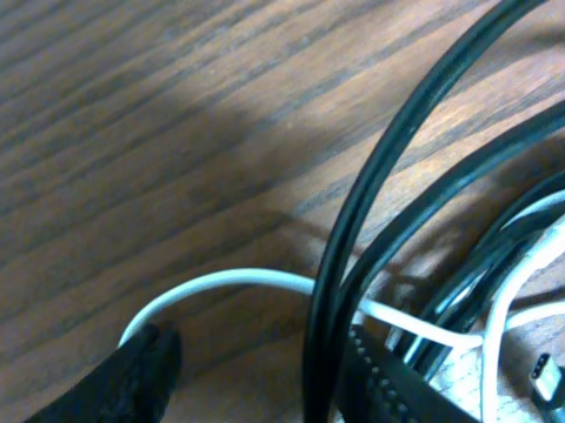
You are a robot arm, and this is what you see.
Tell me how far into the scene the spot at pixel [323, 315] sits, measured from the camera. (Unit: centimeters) 9.4 centimeters, roughly.
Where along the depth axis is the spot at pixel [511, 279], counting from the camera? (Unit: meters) Depth: 0.093 meters.
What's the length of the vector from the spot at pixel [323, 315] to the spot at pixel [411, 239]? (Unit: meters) About 0.032 meters, straight-line.
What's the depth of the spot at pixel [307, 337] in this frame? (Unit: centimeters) Around 9.7 centimeters.
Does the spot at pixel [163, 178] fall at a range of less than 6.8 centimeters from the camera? nope
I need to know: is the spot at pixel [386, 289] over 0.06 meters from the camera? yep
